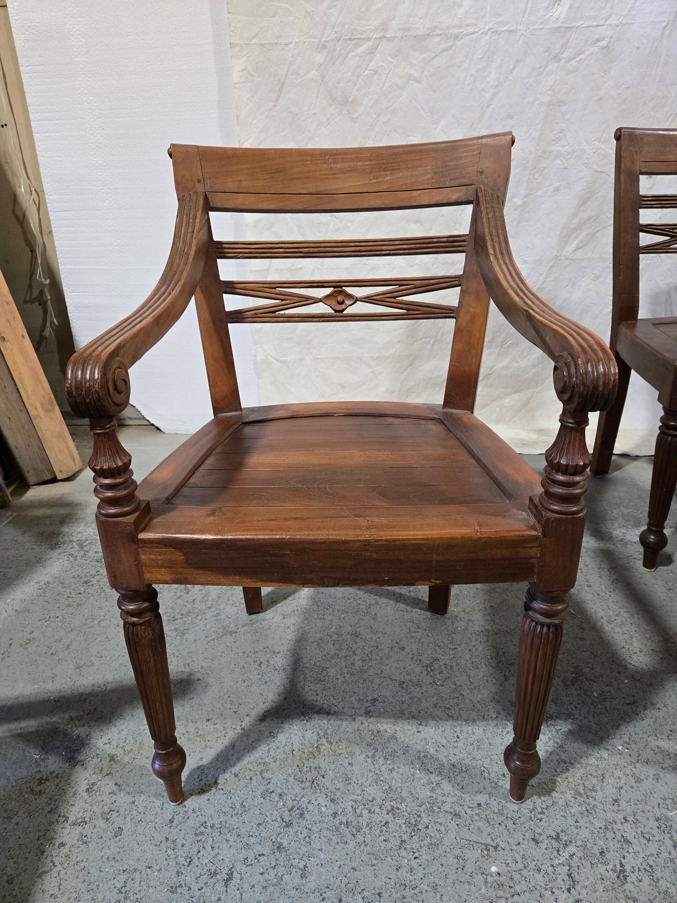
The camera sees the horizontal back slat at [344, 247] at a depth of 1053mm.
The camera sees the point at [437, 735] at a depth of 1017mm.
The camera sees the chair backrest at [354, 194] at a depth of 1038mm.
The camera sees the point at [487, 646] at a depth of 1190mm.
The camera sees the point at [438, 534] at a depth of 750mm.
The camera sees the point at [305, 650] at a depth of 1190mm.
